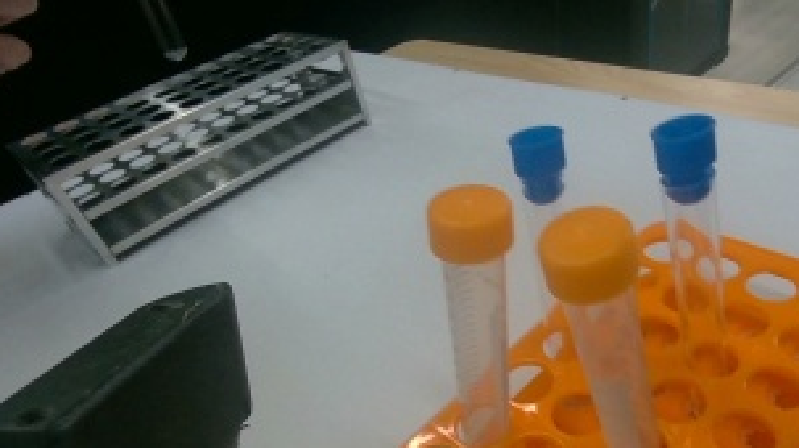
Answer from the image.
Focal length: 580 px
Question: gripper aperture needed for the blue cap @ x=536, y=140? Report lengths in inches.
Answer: ~0.6 in

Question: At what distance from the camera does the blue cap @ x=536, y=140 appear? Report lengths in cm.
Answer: ~16.5 cm

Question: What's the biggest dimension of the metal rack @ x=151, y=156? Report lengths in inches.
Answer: ~9.5 in

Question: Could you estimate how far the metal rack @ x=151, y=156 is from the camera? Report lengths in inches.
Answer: ~16.3 in

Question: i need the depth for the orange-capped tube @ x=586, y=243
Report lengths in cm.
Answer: ~11.8 cm

